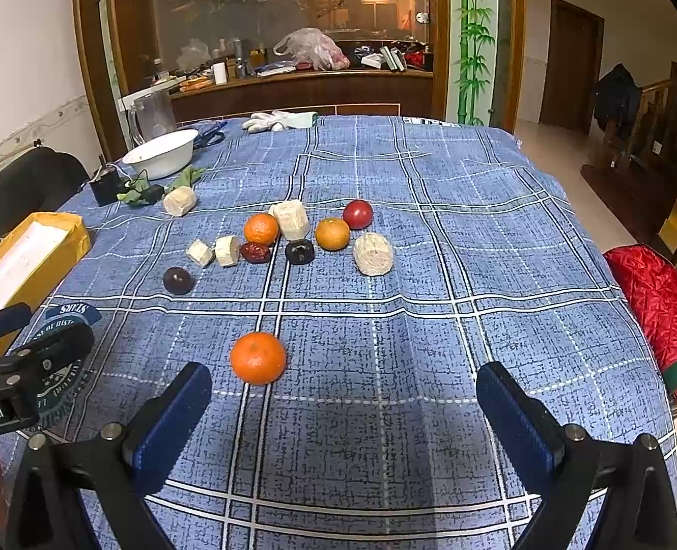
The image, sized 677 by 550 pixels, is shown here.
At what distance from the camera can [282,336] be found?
8.22 inches

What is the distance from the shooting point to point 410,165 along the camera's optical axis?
407mm

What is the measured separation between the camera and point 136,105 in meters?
0.459

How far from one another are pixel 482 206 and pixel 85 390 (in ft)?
1.398

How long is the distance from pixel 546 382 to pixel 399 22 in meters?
1.047

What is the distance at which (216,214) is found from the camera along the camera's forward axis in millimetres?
328

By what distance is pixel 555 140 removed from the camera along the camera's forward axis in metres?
2.424

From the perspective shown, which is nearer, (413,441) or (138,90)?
(413,441)

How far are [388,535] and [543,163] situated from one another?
2641 millimetres

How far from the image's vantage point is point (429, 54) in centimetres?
72.7

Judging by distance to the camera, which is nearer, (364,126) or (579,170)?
(364,126)

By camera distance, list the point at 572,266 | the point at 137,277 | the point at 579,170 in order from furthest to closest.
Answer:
the point at 579,170, the point at 137,277, the point at 572,266

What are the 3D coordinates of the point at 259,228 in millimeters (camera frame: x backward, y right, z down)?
(-268, -69, -40)

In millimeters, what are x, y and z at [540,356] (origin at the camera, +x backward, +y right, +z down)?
(-174, 136, 55)

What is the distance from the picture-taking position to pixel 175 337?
0.690 ft

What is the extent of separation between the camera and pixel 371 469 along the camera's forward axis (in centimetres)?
14.0

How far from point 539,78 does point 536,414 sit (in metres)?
3.923

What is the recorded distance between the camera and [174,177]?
43.9cm

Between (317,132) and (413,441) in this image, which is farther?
(317,132)

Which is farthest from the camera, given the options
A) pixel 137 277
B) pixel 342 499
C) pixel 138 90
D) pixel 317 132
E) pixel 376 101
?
pixel 138 90

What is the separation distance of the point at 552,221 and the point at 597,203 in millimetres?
2047

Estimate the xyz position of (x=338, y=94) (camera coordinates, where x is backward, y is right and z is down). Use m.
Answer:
(-0.804, -0.001, -0.523)

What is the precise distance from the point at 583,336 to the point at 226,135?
65.8cm
